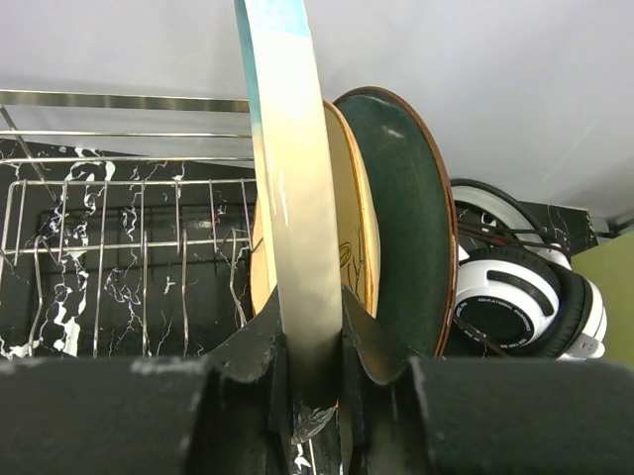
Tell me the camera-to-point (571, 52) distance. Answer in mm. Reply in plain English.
Point (571, 52) sits about 278 mm away.

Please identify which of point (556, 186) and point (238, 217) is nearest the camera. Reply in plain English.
Point (238, 217) is in front.

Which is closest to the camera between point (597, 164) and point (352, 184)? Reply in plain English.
Point (352, 184) is nearer the lens.

